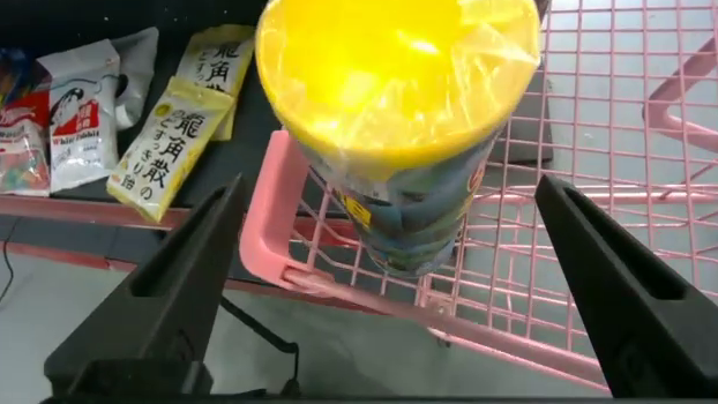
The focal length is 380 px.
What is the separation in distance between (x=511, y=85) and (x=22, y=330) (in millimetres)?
1569

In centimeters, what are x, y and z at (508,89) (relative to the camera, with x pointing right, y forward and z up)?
(3.1, 7.8, 2.3)

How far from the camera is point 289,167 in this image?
19.3 cm

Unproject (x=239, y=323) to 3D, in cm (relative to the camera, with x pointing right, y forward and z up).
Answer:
(-29.9, 95.0, -30.7)

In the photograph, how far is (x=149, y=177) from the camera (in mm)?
486

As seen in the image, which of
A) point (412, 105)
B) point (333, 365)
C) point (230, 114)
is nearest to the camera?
point (412, 105)

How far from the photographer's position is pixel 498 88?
0.078m

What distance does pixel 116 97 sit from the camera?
21.95 inches

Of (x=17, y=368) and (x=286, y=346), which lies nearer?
(x=286, y=346)

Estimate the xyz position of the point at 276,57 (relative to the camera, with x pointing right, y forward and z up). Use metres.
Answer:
(-0.018, 0.084, 0.032)

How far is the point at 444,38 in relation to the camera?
0.262 feet

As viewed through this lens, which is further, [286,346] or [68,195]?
[286,346]

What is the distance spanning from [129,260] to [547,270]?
1.051m

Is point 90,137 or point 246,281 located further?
point 246,281

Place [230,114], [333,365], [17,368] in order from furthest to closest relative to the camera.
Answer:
[17,368], [333,365], [230,114]

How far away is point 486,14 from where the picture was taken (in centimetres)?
8.0

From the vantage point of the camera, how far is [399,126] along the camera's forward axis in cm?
7.8

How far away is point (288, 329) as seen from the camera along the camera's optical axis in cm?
92.4

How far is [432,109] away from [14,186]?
762 mm

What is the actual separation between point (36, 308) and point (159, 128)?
3.495ft

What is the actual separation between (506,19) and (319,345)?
903 millimetres

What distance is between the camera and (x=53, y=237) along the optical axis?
1125 mm
